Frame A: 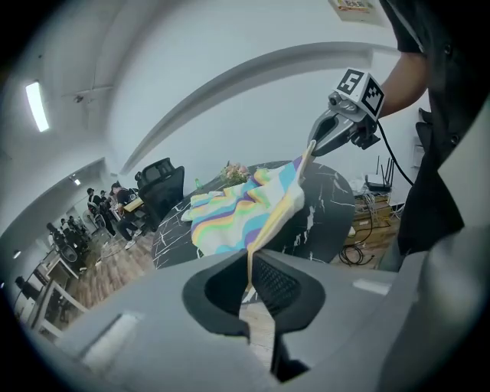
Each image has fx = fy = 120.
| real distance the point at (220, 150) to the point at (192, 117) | 50 centimetres. |
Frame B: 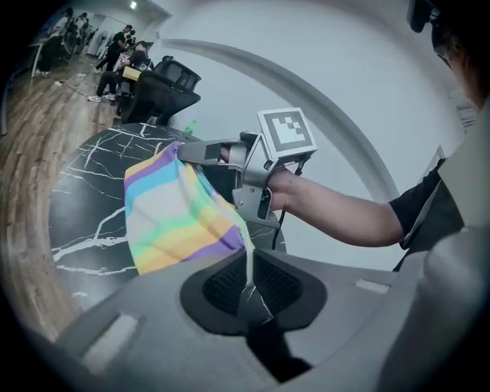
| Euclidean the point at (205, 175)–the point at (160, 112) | 109 centimetres. |
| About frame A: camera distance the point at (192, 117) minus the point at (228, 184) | 42 centimetres. |
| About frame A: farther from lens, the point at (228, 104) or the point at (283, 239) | The point at (228, 104). |
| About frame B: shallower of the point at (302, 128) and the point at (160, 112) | The point at (302, 128). |
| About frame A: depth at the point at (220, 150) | 114 centimetres. |
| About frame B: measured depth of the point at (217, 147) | 14 centimetres. |
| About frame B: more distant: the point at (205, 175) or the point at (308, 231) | The point at (308, 231). |
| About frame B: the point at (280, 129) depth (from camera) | 12 centimetres. |
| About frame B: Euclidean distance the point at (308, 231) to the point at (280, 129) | 98 centimetres. |
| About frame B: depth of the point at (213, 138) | 107 centimetres. |
